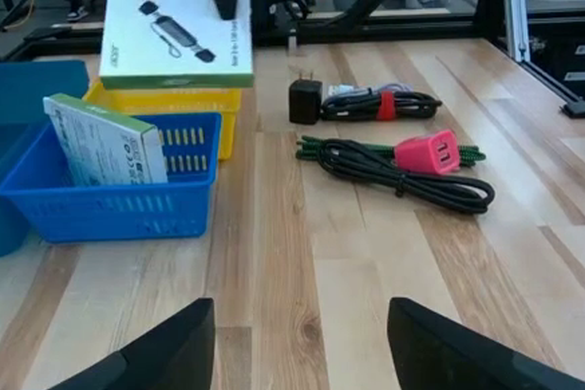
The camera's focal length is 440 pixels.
**Question:** Moving forward 80 centimetres along where it's aimed, does the hand stay short of the black adapter? Return a boolean.
**Answer:** False

**Question:** Figure out whether the black adapter lies left or right of the hand. Tell me briefly.
**Answer:** Easy: right.

